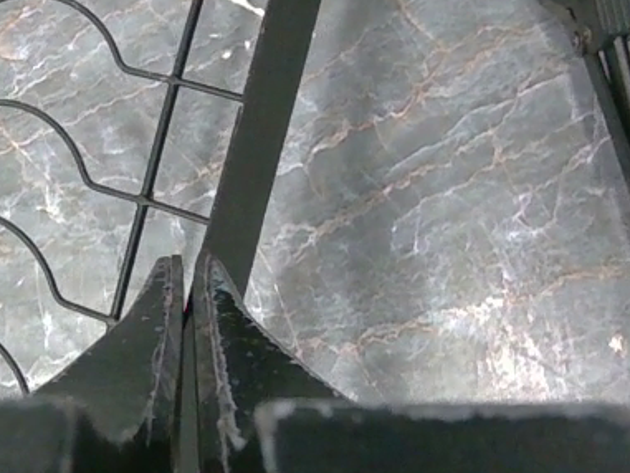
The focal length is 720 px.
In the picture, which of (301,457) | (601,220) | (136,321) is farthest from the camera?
(601,220)

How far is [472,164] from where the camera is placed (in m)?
0.212

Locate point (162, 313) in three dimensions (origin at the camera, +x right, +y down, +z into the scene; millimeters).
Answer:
(-23, 12, 107)

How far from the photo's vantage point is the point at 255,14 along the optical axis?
22.1 cm

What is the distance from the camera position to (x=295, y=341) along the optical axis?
8.58 inches

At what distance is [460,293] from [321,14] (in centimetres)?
9.2

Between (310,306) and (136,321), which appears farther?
(310,306)

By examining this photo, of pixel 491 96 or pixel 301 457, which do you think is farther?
pixel 491 96

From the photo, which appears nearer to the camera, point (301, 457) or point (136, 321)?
point (301, 457)

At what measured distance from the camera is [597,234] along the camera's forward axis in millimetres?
208

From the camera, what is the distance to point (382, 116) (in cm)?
21.6

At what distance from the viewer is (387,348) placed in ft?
0.704

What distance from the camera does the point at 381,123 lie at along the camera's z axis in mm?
216

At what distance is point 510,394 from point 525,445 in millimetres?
183

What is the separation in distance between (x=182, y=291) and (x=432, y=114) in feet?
0.384

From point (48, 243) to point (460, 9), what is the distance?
0.148m

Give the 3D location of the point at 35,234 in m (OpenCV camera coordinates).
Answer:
(-0.094, -0.001, 0.230)

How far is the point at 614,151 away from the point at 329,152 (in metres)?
0.077

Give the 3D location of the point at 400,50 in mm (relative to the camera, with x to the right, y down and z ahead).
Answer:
(25, -55, 215)

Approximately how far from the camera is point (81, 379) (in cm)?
8.2

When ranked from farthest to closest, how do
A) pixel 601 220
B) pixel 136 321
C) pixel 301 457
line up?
1. pixel 601 220
2. pixel 136 321
3. pixel 301 457

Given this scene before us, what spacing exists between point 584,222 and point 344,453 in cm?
18.9

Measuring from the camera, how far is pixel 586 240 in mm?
208
